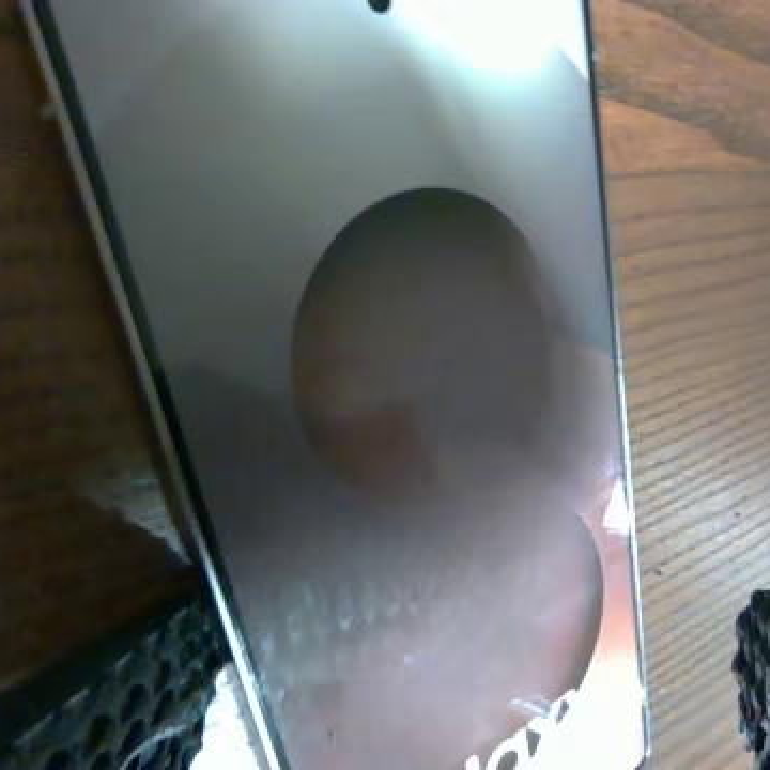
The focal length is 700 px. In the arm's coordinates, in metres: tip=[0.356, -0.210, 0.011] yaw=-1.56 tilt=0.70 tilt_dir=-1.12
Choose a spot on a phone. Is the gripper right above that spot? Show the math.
Phone: at (336, 157)
Going straight down, the gripper lands at: (407, 588)
Offset right in the image ~ -0.010 m
Offset up in the image ~ 0.063 m
Image right, in the arm's axes = (cos(yaw), sin(yaw)) = (cos(-1.56), sin(-1.56)) = (0.011, -1.000)
Image up, in the arm's axes = (-sin(yaw), cos(yaw)) = (1.000, 0.011)
Move = offset right * image right + offset up * image up = -0.010 * (0.011, -1.000) + 0.063 * (1.000, 0.011) = (0.063, 0.011) m
New position = tip + move = (0.356, -0.210) + (0.063, 0.011) = (0.419, -0.199) m
Distance to move = sqrt(0.063**2 + 0.011**2) = 0.064 m
Lined up (within 0.02 m)? 0.064 >= 0.02, so no
